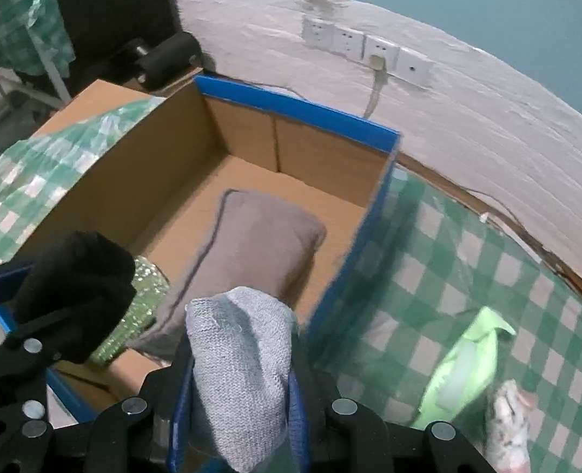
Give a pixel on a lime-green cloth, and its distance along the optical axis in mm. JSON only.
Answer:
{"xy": [464, 365], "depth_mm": 266}

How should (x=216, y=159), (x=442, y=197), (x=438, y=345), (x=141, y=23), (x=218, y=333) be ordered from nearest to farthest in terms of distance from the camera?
(x=218, y=333), (x=438, y=345), (x=442, y=197), (x=216, y=159), (x=141, y=23)

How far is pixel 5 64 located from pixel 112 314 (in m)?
0.973

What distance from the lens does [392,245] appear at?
330mm

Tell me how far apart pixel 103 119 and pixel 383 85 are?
25.86 inches

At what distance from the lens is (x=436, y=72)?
651 mm

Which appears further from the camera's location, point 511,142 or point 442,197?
point 511,142

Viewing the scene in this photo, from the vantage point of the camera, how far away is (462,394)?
25.2 centimetres

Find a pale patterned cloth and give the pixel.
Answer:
(510, 424)

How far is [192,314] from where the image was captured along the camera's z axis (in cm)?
10.2

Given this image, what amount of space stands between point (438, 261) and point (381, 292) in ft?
0.265

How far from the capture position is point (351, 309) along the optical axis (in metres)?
0.295

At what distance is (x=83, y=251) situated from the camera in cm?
12.9

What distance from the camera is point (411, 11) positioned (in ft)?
1.880

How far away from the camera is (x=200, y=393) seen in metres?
0.085

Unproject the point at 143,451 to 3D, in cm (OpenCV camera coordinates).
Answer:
(-3.2, 4.9, 5.9)

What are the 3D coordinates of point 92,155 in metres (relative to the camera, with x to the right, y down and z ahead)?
(-0.291, -0.127, 0.425)

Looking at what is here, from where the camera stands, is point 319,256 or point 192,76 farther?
point 192,76

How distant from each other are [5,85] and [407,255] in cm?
180.9

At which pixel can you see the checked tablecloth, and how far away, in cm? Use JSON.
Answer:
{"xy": [497, 289], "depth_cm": 32.0}
